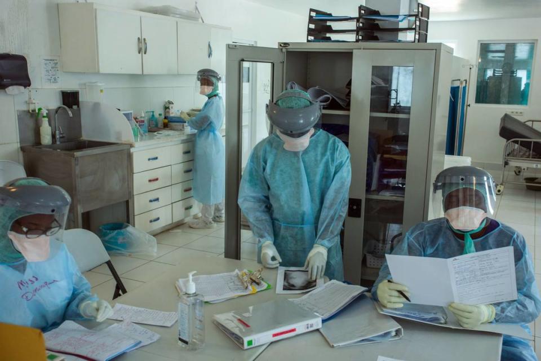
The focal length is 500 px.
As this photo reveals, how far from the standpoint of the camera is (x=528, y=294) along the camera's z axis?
172cm

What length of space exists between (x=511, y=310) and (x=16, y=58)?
11.7 feet

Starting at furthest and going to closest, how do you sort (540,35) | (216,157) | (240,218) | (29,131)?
1. (540,35)
2. (216,157)
3. (29,131)
4. (240,218)

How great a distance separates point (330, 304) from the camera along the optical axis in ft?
5.65

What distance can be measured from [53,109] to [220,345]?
320 cm

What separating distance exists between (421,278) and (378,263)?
1.39 meters

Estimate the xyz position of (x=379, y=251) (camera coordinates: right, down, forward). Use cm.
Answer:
(67, 43, 303)

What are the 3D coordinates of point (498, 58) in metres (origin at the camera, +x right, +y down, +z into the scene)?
(3.72, -1.98, 8.10)

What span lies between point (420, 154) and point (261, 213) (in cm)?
99

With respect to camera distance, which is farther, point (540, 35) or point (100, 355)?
point (540, 35)

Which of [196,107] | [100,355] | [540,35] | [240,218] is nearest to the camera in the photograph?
[100,355]

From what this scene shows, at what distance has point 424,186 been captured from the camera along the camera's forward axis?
272 cm

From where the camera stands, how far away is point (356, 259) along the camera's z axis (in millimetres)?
2904

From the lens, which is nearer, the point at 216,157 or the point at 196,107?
the point at 216,157

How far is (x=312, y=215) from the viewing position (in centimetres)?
233

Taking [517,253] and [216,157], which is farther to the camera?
[216,157]

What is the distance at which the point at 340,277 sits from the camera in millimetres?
2381

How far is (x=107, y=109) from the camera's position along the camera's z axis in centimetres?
425

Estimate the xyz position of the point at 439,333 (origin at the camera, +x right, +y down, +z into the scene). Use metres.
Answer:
(0.54, 0.49, 1.59)

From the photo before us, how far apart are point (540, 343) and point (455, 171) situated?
1.77 meters

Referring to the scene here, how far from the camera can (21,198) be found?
54.4 inches

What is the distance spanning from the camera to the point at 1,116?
3.66 m

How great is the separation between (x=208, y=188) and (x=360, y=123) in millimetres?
2424
